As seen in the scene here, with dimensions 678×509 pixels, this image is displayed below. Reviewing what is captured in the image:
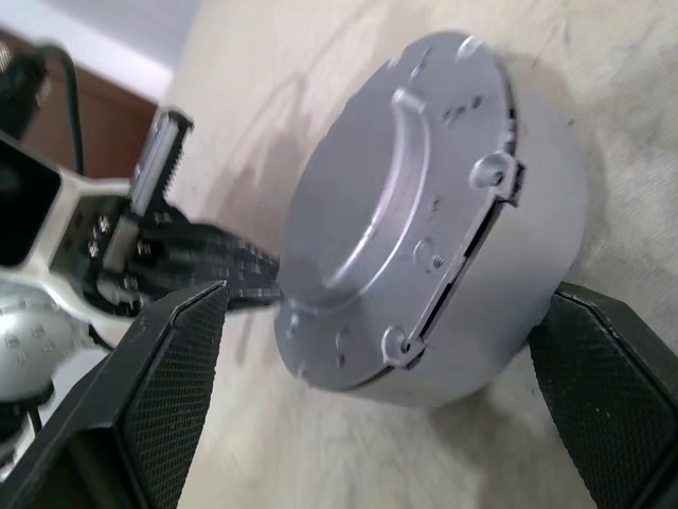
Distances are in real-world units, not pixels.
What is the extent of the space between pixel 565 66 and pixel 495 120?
0.055m

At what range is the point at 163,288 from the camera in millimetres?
158

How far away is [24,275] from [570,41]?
0.659 feet

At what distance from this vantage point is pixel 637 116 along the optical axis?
9.4 cm

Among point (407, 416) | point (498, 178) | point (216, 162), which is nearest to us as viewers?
point (498, 178)

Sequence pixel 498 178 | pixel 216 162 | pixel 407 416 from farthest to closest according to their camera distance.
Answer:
pixel 216 162 > pixel 407 416 > pixel 498 178

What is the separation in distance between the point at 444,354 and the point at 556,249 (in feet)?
0.099

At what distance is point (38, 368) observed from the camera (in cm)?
24.7

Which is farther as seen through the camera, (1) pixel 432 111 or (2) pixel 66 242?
(2) pixel 66 242

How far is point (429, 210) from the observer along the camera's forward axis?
0.277 feet

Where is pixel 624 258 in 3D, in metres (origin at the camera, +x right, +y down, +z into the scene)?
(0.064, 0.001, 0.091)

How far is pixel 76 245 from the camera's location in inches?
6.19

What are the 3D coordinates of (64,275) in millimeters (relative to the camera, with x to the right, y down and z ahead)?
(-104, 8, 159)

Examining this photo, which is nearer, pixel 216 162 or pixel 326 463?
pixel 326 463

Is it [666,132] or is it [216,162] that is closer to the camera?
[666,132]

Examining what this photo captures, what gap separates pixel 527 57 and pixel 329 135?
0.063m

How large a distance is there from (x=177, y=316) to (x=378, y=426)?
0.078 metres

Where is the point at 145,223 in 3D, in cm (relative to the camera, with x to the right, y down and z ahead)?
(-7.5, -1.3, 16.5)

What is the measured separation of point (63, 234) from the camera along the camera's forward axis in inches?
6.20

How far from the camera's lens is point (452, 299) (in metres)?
0.078

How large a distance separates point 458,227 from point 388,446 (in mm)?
76

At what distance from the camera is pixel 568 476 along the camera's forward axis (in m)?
0.085

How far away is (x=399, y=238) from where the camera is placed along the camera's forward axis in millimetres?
94
